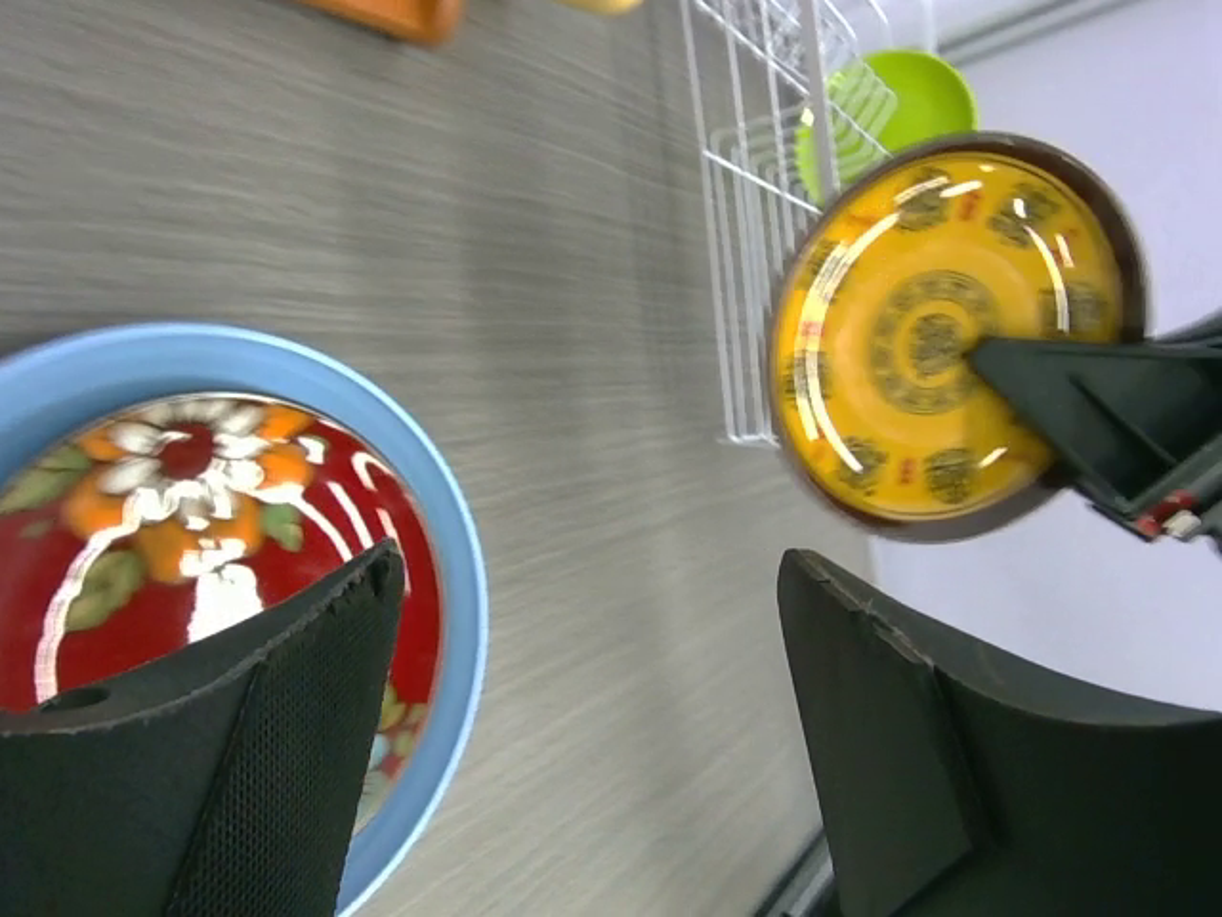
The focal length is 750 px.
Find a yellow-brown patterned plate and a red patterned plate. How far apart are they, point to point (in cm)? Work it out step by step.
Yellow-brown patterned plate: pixel (978, 234), depth: about 27.4 cm
Red patterned plate: pixel (180, 516), depth: about 22.8 cm
Gap across the image: about 28.5 cm
Depth gap = 27.4 - 22.8 = 4.6 cm
Straight-line distance = sqrt(gap across the image^2 + depth gap^2) = sqrt(28.5^2 + 4.6^2) = 28.9 cm
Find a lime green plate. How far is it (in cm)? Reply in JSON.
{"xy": [936, 104], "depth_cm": 63.1}
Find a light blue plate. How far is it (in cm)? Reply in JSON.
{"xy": [73, 381], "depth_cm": 20.1}
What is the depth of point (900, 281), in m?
0.279
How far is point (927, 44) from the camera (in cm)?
75.6
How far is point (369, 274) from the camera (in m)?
0.307
